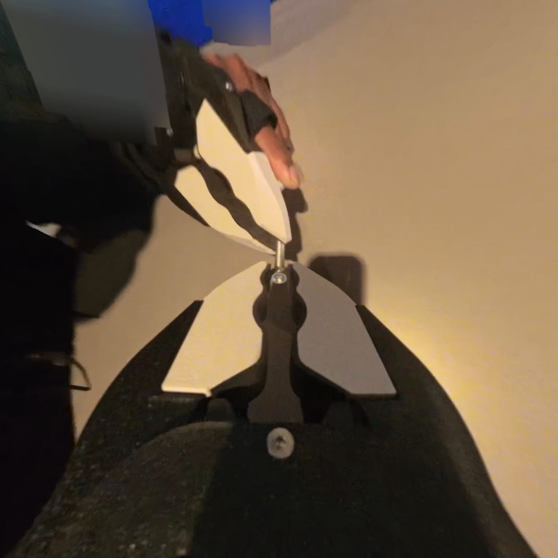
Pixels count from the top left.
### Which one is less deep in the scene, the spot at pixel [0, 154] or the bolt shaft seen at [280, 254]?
bolt shaft seen at [280, 254]

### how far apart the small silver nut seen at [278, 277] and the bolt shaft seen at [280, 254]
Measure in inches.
0.7

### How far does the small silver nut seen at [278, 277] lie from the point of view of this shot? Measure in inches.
5.7

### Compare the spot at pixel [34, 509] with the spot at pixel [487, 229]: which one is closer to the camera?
spot at pixel [487, 229]

